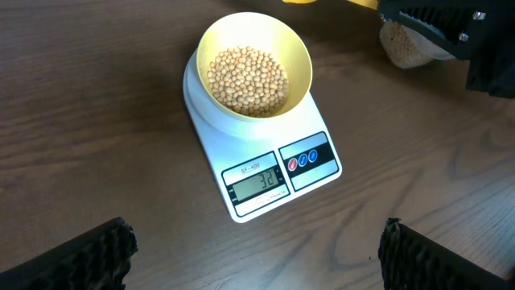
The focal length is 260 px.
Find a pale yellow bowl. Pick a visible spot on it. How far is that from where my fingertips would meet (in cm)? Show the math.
Where the fingertips would meet: pixel (256, 238), depth ~ 9.5 cm
Pale yellow bowl: pixel (247, 28), depth ~ 28.3 cm
Ahead = object depth - fingertip depth = 28.3 - 9.5 = 18.8 cm
Right of the fingertips ~ -1.2 cm
Down from the fingertips ~ -16.0 cm
Distance = sqrt(ahead**2 + right**2 + down**2) = sqrt(18.8**2 + (-1.2)**2 + (-16.0)**2) = 24.7 cm
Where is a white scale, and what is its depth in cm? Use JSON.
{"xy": [272, 157], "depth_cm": 30.6}
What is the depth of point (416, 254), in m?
0.076
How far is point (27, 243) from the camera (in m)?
0.250
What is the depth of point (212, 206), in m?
0.298
